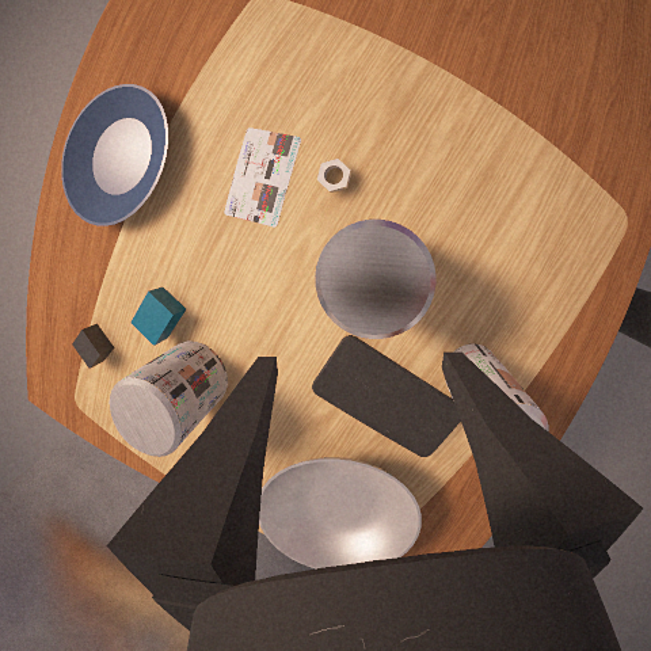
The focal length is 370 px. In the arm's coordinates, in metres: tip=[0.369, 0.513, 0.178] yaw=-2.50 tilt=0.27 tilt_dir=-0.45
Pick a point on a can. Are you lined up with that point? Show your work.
Can: pixel (375, 278)
Going straight down, the gripper lands at: (368, 309)
Gap right in the image: about 0.004 m
Gap up in the image: about 0.018 m
Image right, in the arm's axes = (cos(yaw), sin(yaw)) = (cos(-2.50), sin(-2.50)) = (-0.801, -0.598)
Image up, in the arm's axes = (-sin(yaw), cos(yaw)) = (0.598, -0.801)
Move = gap right * image right + gap up * image up = 0.004 * (-0.801, -0.598) + 0.018 * (0.598, -0.801) = (0.008, -0.017) m
New position = tip + move = (0.369, 0.513) + (0.008, -0.017) = (0.377, 0.496) m
Length of the move = sqrt(0.008^2 + (-0.017)^2) = 0.019 m
Lined up (within 0.02 m)? 0.019 < 0.02, so yes
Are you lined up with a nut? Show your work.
Nut: pixel (327, 168)
Going straight down, the gripper lands at: (368, 309)
Gap right in the image: about -0.037 m
Gap up in the image: about 0.103 m
Image right, in the arm's axes = (cos(yaw), sin(yaw)) = (cos(-2.50), sin(-2.50)) = (-0.801, -0.598)
Image up, in the arm's axes = (-sin(yaw), cos(yaw)) = (0.598, -0.801)
Move = gap right * image right + gap up * image up = -0.037 * (-0.801, -0.598) + 0.103 * (0.598, -0.801) = (0.091, -0.060) m
New position = tip + move = (0.369, 0.513) + (0.091, -0.060) = (0.460, 0.453) m
Length of the move = sqrt(0.091^2 + (-0.060)^2) = 0.109 m
Lined up (within 0.02 m)? 0.109 >= 0.02, so no
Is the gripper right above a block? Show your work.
Block: pixel (158, 315)
Going straight down, the gripper lands at: (368, 309)
Gap right in the image: about -0.204 m
Gap up in the image: about -0.022 m
Image right, in the arm's axes = (cos(yaw), sin(yaw)) = (cos(-2.50), sin(-2.50)) = (-0.801, -0.598)
Image up, in the arm's axes = (-sin(yaw), cos(yaw)) = (0.598, -0.801)
Move = gap right * image right + gap up * image up = -0.204 * (-0.801, -0.598) + (-0.022) * (0.598, -0.801) = (0.150, 0.140) m
New position = tip + move = (0.369, 0.513) + (0.150, 0.140) = (0.519, 0.653) m
Length of the move = sqrt(0.150^2 + 0.140^2) = 0.205 m
Lined up (within 0.02 m)? 0.205 >= 0.02, so no
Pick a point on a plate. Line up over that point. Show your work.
Plate: pixel (114, 155)
Going straight down, the gripper lands at: (368, 309)
Gap right in the image: about -0.268 m
Gap up in the image: about 0.149 m
Image right, in the arm's axes = (cos(yaw), sin(yaw)) = (cos(-2.50), sin(-2.50)) = (-0.801, -0.598)
Image up, in the arm's axes = (-sin(yaw), cos(yaw)) = (0.598, -0.801)
Move = gap right * image right + gap up * image up = -0.268 * (-0.801, -0.598) + 0.149 * (0.598, -0.801) = (0.304, 0.041) m
New position = tip + move = (0.369, 0.513) + (0.304, 0.041) = (0.673, 0.554) m
Length of the move = sqrt(0.304^2 + 0.041^2) = 0.307 m
Already lined up (within 0.02 m)? 0.307 >= 0.02, so no
